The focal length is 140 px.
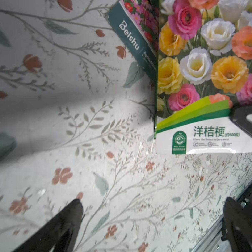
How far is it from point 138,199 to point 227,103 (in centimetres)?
15.9

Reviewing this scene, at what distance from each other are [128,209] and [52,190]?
3.76 inches

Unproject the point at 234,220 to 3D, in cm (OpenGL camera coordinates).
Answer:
(6.3, -5.1, -7.2)

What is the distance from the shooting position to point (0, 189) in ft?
0.420

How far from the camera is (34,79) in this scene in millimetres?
126

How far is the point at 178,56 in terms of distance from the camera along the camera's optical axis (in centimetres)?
13.4

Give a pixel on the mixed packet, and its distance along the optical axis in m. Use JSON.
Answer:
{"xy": [206, 65], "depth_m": 0.131}

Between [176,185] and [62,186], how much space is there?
170 millimetres

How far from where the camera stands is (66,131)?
142mm

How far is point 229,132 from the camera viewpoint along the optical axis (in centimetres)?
13.7

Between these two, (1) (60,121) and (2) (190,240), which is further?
(2) (190,240)

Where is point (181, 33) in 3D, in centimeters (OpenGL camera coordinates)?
(5.4, 8.4, -13.0)

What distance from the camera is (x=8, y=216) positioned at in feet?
0.437

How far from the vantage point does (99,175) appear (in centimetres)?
16.3

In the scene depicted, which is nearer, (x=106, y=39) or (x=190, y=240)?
(x=106, y=39)

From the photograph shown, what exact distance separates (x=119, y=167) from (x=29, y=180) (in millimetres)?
81

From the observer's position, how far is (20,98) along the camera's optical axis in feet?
0.409
